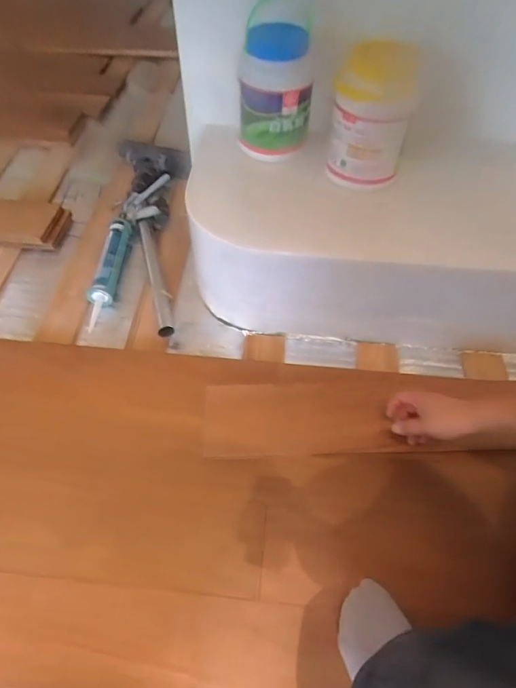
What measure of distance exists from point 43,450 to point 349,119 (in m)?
0.78

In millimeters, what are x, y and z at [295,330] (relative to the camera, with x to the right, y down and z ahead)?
(78, -29, 909)

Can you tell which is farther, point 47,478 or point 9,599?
point 47,478

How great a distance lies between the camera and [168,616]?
59.7 cm

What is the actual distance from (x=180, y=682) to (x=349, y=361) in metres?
0.61

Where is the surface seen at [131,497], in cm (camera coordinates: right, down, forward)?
(-20.1, 24.4, 68.1)

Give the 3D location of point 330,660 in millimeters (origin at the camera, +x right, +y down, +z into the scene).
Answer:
(97, 424, 575)

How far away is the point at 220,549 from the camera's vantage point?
650 mm

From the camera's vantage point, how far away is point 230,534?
661 mm

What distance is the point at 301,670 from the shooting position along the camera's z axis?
1.859ft

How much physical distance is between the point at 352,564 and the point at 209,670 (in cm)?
23.9

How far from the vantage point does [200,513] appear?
0.67 meters

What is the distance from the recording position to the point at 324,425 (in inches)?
29.97

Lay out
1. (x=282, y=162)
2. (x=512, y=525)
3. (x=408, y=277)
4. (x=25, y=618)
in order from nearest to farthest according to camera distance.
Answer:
1. (x=25, y=618)
2. (x=512, y=525)
3. (x=408, y=277)
4. (x=282, y=162)

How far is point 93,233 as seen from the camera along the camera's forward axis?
1143 mm

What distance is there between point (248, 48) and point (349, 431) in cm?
77.5

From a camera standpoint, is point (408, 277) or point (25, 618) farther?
point (408, 277)

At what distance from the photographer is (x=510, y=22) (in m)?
0.66

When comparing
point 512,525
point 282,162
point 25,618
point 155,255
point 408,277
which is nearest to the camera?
point 25,618

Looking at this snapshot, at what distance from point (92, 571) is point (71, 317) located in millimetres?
583

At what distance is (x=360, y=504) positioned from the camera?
0.69 metres

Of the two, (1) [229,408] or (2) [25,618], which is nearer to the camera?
(2) [25,618]

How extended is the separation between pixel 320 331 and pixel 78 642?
0.66m
